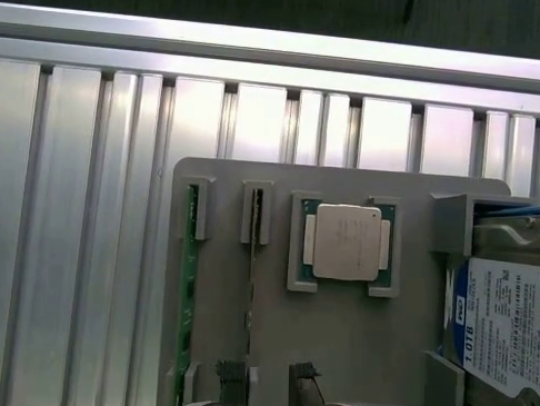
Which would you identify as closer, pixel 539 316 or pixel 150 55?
pixel 539 316

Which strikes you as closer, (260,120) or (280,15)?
(260,120)

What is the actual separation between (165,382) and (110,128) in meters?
0.160

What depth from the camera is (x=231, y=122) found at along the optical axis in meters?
0.279

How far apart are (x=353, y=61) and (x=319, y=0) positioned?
3.246 feet

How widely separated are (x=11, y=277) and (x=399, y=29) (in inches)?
45.51

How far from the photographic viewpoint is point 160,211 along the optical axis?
0.268 m

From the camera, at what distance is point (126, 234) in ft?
0.873

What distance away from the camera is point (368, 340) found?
10.40 inches

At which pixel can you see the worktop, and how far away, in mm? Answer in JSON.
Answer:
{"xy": [37, 253], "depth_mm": 261}

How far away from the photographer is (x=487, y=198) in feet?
0.765

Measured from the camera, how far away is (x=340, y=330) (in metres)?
0.263

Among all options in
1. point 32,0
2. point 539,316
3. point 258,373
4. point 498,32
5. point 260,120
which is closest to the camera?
point 539,316

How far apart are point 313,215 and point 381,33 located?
3.449 feet

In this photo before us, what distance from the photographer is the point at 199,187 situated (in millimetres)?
245

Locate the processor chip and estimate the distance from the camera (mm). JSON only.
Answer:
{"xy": [341, 244], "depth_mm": 254}

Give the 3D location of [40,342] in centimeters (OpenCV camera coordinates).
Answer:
(-14.0, 8.5, 25.7)

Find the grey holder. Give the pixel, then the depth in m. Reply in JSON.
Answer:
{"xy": [358, 342], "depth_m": 0.264}

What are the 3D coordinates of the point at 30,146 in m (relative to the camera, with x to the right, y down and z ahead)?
(-0.150, -0.036, 0.266)

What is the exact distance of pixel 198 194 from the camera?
0.805ft
